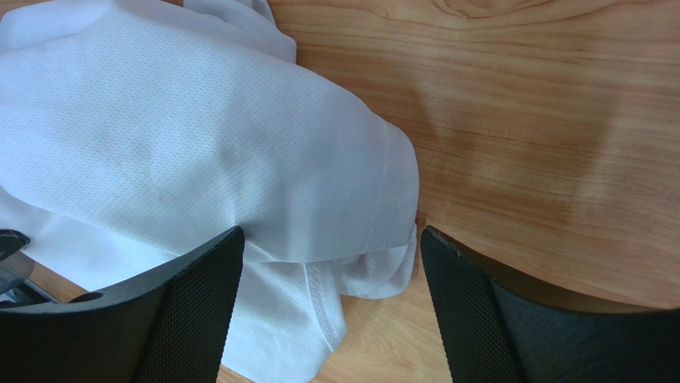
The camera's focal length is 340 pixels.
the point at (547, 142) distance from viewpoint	13 centimetres.
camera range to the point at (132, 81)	12 centimetres.
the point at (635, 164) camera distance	12 centimetres.
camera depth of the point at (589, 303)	6 centimetres.
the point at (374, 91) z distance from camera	16 centimetres.
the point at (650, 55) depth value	11 centimetres.
